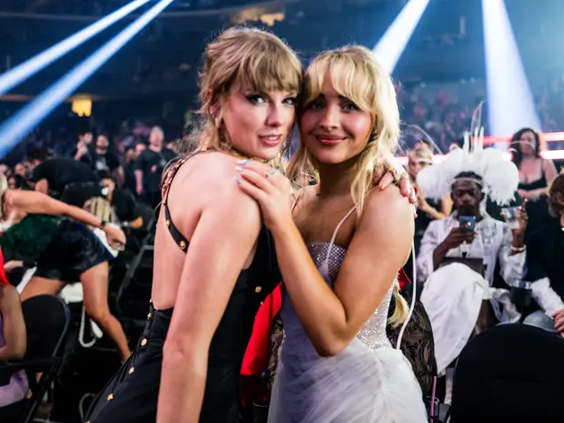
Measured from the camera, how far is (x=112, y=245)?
5.04 metres

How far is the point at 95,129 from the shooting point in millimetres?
15759

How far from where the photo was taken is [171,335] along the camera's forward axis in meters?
1.21

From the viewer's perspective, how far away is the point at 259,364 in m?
1.90

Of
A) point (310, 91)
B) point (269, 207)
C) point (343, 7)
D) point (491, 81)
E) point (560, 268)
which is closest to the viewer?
point (269, 207)

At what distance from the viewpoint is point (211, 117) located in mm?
1499

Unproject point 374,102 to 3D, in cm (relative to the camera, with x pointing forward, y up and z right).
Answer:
(158, 25, 21)

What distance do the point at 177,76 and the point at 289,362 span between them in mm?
15065

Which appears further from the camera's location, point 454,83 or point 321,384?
point 454,83

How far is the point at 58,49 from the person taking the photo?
15.1 m

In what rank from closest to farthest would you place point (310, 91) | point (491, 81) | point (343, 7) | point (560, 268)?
point (310, 91) → point (560, 268) → point (491, 81) → point (343, 7)

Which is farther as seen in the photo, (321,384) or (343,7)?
(343,7)

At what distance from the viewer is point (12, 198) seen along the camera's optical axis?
464 centimetres

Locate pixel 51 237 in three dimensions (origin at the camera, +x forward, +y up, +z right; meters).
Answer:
(4.79, -0.18, -1.58)

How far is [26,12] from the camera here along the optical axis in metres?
16.8

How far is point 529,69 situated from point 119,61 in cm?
979

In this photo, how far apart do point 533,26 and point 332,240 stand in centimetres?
1083

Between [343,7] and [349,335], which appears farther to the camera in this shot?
[343,7]

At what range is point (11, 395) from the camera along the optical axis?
9.63ft

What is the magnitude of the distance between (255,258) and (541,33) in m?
11.0

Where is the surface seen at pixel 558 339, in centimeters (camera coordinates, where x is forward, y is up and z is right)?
(220, -40, 87)

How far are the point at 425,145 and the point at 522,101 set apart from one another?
16.5ft

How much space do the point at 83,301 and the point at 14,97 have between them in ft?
46.4
